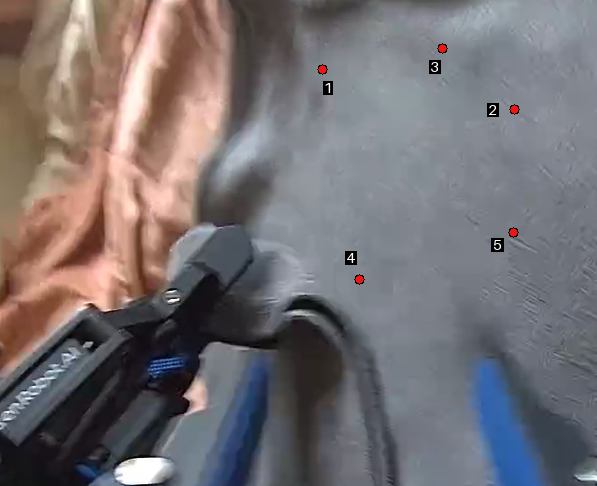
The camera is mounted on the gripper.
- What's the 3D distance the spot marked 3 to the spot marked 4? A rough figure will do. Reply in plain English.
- The 3D distance between the spot marked 3 and the spot marked 4 comes to 8 cm.
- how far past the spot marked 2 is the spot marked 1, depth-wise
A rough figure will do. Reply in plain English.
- The difference in camera distance, the spot marked 1 minus the spot marked 2, is 7 cm.
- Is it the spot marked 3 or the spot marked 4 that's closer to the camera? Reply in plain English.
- Of the spot marked 3 and the spot marked 4, nearest the camera position is the spot marked 3.
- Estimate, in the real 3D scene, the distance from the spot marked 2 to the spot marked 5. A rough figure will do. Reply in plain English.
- The vector from the spot marked 2 to the spot marked 5 has a length of 3 cm.
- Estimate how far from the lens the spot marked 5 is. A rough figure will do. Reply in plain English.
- The camera is separated from the spot marked 5 by 14 cm.
